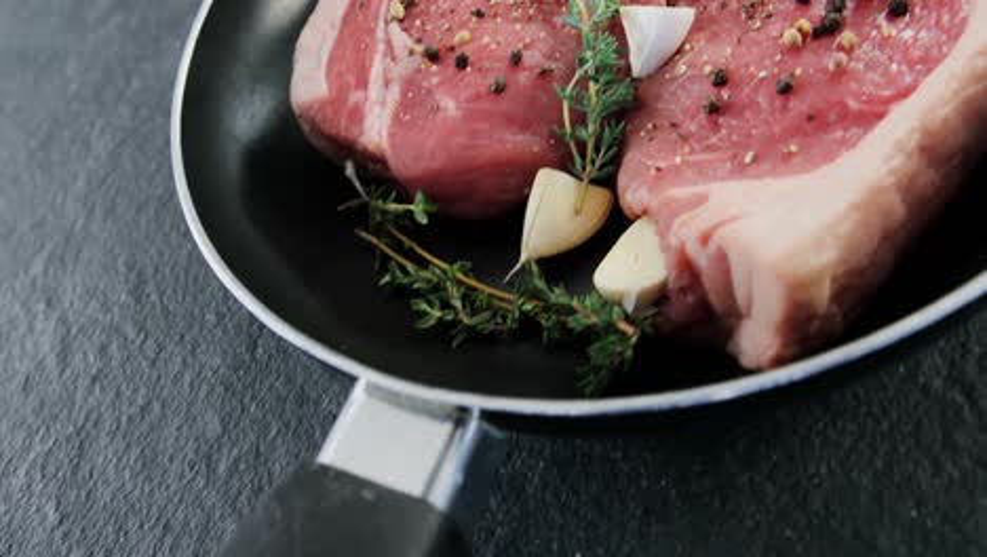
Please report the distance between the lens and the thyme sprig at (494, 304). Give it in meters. 0.389 m.
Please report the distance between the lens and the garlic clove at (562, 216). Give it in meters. 0.393 m.
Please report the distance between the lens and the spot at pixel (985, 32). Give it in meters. 0.350 m.
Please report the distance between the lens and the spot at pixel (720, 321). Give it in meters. 0.366 m.
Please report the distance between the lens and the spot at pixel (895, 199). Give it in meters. 0.344 m.
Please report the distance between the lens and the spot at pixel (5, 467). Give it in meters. 0.434 m.
